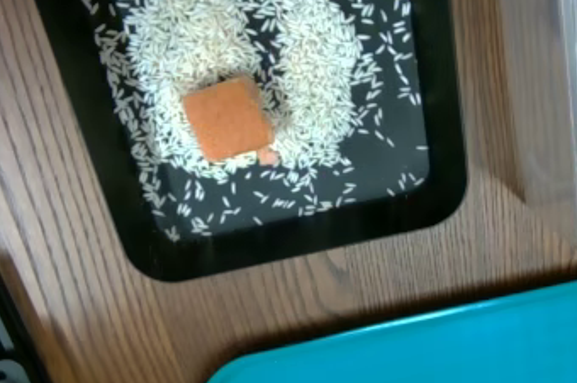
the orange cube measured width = 0.035 m.
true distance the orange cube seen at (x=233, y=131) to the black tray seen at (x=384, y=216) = 0.102 m.
